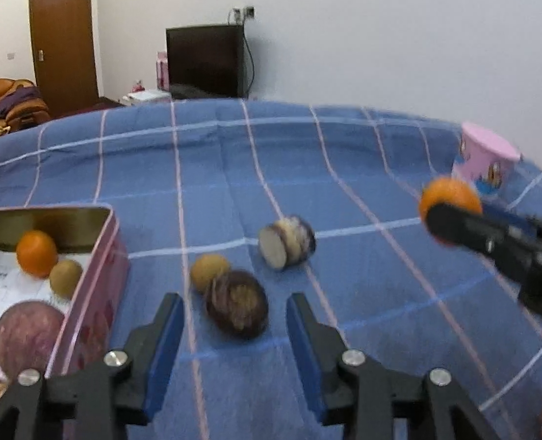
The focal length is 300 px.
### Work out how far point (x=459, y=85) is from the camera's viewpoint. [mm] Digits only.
833

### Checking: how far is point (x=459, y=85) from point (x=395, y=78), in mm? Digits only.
271

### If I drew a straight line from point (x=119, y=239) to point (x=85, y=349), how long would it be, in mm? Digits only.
85

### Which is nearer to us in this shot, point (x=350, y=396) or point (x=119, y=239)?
point (x=350, y=396)

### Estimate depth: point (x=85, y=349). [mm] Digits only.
117

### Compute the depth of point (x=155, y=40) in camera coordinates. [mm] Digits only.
2149

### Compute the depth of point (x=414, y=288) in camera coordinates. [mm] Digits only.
211

